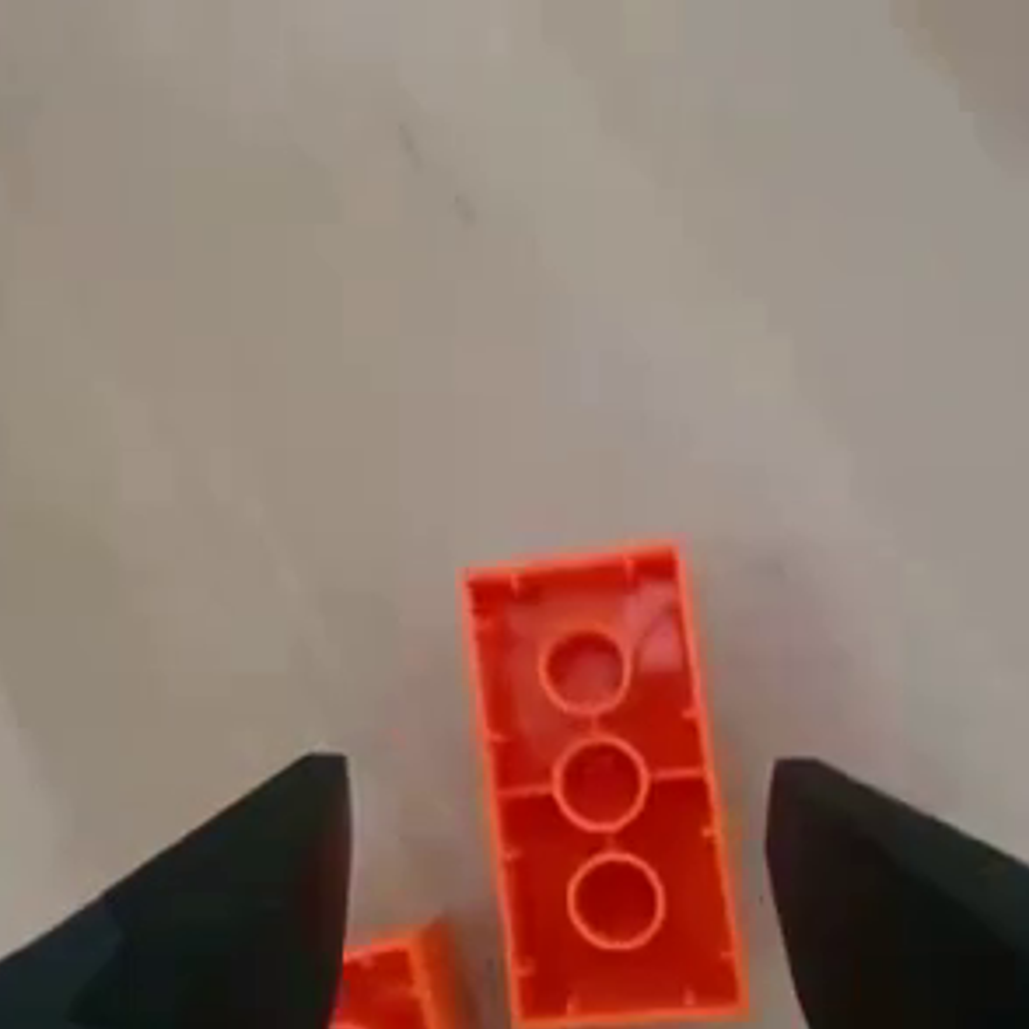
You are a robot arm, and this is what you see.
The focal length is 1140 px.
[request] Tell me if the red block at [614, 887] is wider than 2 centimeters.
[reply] yes
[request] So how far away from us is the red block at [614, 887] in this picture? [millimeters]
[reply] Roughly 151 millimeters from the viewpoint.
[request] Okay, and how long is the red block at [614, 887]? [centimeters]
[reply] About 6.1 centimeters.
